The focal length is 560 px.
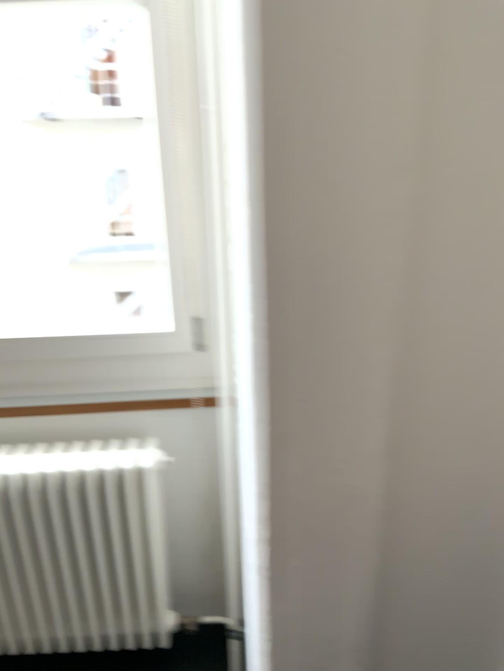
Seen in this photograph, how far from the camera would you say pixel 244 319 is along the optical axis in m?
1.09

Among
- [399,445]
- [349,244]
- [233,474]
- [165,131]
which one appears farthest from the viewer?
[233,474]

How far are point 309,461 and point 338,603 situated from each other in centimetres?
31

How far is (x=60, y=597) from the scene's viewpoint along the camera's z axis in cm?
150

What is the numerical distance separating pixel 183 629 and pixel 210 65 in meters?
1.55

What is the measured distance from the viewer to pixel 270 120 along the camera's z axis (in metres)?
0.73

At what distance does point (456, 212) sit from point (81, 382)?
1025 mm

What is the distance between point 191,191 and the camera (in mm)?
1301

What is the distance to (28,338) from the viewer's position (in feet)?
4.65

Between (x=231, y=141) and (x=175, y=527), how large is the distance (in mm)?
1064

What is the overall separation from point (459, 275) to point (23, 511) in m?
1.15

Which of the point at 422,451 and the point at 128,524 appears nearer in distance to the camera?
the point at 422,451

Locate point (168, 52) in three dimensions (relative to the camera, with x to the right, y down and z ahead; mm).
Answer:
(-179, -598, 1223)

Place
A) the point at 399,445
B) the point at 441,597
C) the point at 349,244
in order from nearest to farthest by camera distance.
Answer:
1. the point at 349,244
2. the point at 399,445
3. the point at 441,597

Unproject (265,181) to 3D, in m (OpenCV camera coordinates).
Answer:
(0.02, -0.20, 0.76)

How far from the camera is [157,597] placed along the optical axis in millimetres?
1540

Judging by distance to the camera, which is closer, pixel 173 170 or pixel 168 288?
pixel 173 170

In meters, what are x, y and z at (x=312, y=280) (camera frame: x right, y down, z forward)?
(0.09, -0.07, 0.81)

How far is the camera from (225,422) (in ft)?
4.37

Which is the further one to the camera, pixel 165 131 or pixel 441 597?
pixel 165 131

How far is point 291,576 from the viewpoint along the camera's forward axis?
3.29 feet

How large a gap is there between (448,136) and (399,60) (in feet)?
0.42

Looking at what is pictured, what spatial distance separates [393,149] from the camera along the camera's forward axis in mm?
754
